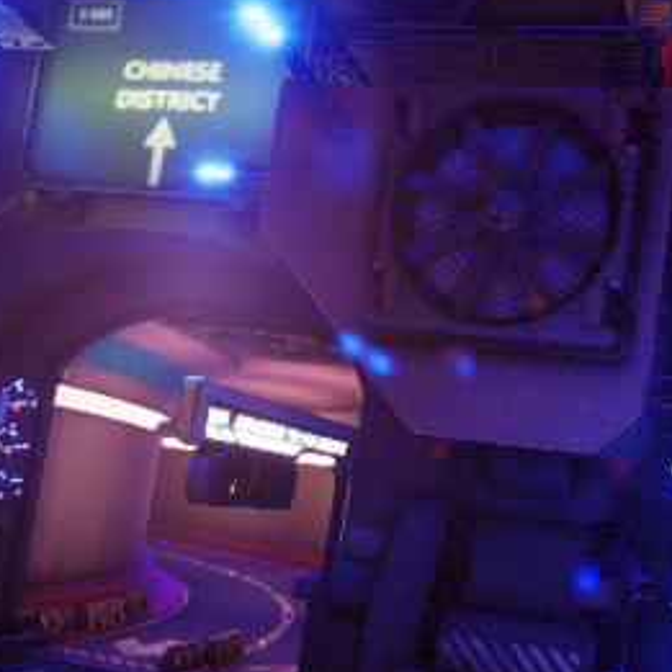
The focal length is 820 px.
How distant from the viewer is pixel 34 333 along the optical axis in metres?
28.0

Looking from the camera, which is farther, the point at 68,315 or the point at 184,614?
the point at 184,614

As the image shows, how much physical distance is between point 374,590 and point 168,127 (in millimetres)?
12841

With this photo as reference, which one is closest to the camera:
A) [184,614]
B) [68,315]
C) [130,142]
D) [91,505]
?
[130,142]

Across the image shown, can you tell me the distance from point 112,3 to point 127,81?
2236 millimetres

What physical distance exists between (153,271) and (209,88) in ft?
19.5

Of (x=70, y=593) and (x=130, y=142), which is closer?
(x=130, y=142)

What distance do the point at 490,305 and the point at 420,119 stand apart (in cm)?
323

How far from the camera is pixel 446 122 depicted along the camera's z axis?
14162 mm

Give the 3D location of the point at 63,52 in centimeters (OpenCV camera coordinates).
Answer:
(-665, -706, 2494)

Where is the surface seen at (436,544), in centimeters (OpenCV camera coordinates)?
(225, 465, 1776)

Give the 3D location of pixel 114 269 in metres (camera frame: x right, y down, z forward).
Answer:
(-6.14, -1.70, 26.93)

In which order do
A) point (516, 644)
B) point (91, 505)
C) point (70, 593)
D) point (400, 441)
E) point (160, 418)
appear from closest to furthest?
1. point (516, 644)
2. point (400, 441)
3. point (70, 593)
4. point (91, 505)
5. point (160, 418)

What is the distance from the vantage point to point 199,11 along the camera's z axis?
23.5 metres

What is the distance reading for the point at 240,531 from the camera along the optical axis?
6642cm

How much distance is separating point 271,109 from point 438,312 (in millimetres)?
10539

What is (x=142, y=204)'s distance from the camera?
77.9 ft

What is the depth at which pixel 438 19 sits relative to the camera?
65.2ft

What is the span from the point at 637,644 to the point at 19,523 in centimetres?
2029

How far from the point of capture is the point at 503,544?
1575cm

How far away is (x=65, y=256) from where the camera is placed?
25.8 m

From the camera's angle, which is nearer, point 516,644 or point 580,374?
point 580,374

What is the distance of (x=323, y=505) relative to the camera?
5984cm
